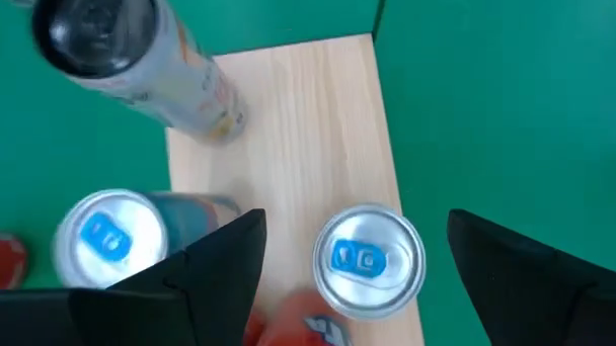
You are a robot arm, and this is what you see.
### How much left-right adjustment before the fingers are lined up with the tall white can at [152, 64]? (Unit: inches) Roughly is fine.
left: 3 inches

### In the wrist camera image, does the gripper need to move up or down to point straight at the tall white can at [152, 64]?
up

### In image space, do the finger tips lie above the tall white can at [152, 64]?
no

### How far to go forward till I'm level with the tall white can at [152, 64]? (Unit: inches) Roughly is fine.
2 inches

